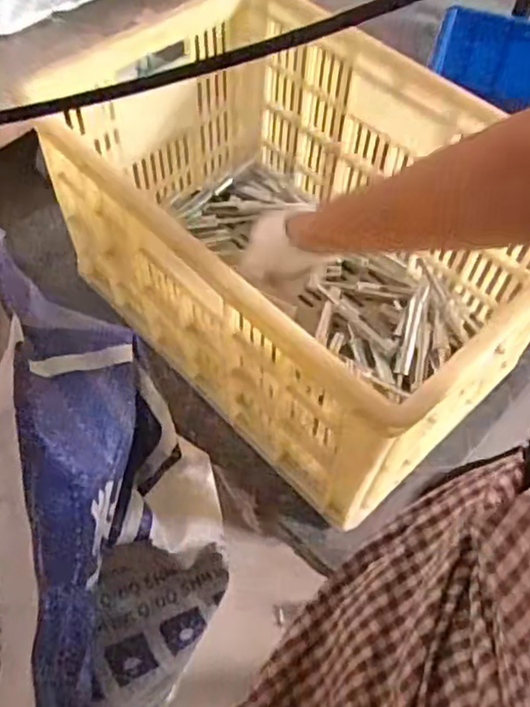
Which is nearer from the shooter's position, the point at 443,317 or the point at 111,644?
the point at 111,644

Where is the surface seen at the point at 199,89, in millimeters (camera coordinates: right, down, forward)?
(-77, -310, 748)

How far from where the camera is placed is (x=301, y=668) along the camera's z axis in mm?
343

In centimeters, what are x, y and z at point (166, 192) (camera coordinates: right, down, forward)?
(-12.4, -20.4, 80.8)

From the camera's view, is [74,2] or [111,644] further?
[74,2]

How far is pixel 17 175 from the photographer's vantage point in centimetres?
98.1

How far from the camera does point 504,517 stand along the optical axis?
22.7 centimetres

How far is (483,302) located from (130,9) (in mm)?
868

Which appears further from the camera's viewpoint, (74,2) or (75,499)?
(74,2)

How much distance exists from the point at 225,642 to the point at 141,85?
2.230 ft

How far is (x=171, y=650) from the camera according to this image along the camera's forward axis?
0.60m

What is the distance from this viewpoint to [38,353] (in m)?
0.43

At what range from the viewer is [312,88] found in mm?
733

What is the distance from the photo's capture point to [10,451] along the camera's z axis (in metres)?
0.36

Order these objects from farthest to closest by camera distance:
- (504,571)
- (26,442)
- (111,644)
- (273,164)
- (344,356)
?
(273,164), (344,356), (111,644), (26,442), (504,571)

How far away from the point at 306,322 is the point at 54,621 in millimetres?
484

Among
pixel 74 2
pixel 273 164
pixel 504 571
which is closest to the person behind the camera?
pixel 504 571

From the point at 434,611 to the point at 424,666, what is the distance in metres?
0.03

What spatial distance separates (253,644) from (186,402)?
308 mm

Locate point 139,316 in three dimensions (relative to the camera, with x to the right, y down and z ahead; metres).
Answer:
(-0.140, -0.042, 0.722)

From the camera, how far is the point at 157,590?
1.980 ft

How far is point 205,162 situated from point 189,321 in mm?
308

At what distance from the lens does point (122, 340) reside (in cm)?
47.7
